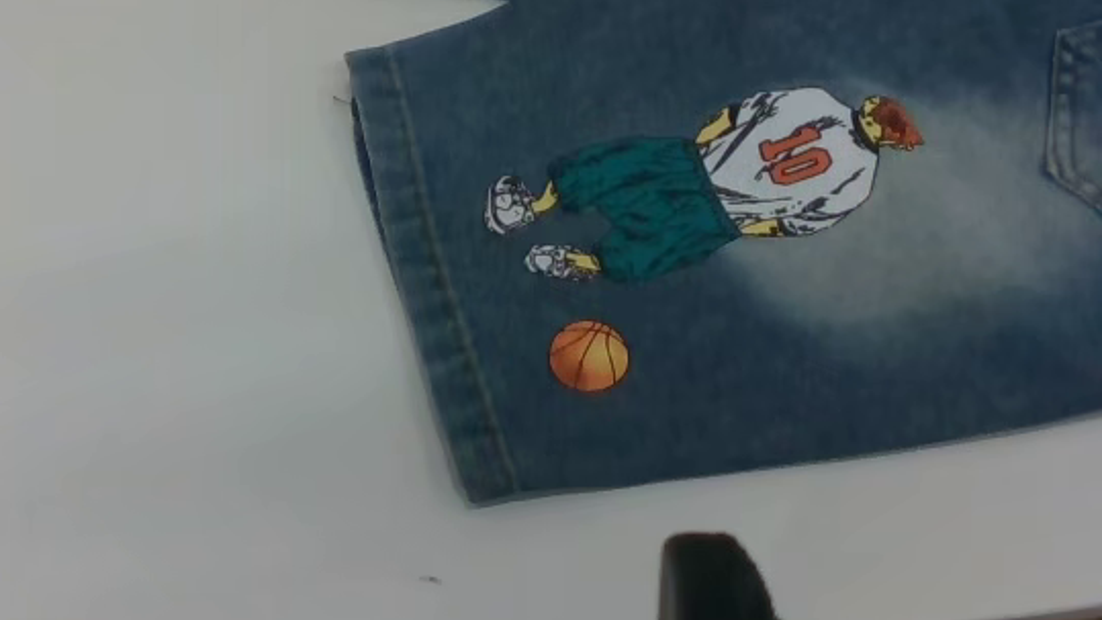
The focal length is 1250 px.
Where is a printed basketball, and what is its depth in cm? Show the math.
Pixel: (585, 355)
Opposite edges: (551, 357), (628, 357)
Apparent size = 628 - 551 = 77 px
True size: about 2.6 cm
Distance = focal length * true size / apparent size = 1250 * 2.6 / 77 = 42.2 cm
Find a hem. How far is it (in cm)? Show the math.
Pixel: (391, 158)
Opposite edges: (397, 286), (446, 271)
Apparent size = sqrt((446 - 397)^2 + (286 - 271)^2) = 51 px
True size: about 1.9 cm
Distance = focal length * true size / apparent size = 1250 * 1.9 / 51 = 46.6 cm
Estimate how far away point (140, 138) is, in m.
0.50
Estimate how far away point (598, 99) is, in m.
0.48
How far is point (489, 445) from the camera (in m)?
0.42
